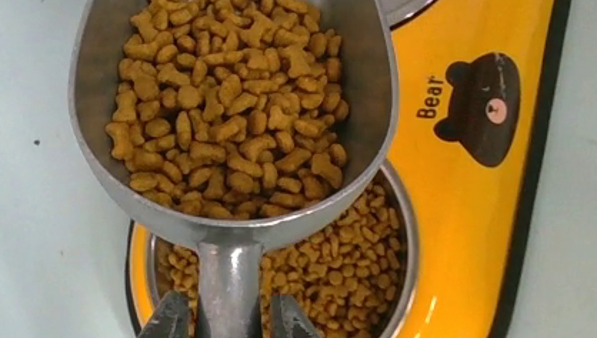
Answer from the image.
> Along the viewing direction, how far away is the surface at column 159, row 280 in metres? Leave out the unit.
0.314
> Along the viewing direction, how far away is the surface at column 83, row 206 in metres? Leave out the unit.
0.389
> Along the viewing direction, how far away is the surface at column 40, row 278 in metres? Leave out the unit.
0.388
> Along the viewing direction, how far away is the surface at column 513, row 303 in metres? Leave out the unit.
0.296
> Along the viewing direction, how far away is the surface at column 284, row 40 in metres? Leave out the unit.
0.176
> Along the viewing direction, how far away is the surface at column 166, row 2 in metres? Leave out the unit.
0.182
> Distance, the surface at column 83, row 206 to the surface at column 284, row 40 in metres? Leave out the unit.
0.259
